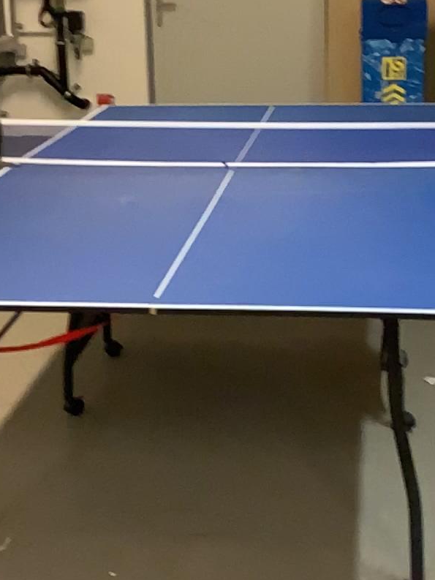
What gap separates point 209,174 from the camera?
11.5 ft

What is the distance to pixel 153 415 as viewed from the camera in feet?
12.4

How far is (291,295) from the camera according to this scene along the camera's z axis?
2.40 meters

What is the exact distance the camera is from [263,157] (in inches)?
144

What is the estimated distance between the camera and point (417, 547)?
2795 millimetres

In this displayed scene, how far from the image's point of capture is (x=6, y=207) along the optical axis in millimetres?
3217

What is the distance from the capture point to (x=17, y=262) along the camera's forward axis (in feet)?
8.89

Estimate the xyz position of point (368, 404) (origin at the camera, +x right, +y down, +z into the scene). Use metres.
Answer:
(0.49, 0.37, 3.82)

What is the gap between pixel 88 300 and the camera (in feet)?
7.91

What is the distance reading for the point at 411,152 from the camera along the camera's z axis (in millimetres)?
3663
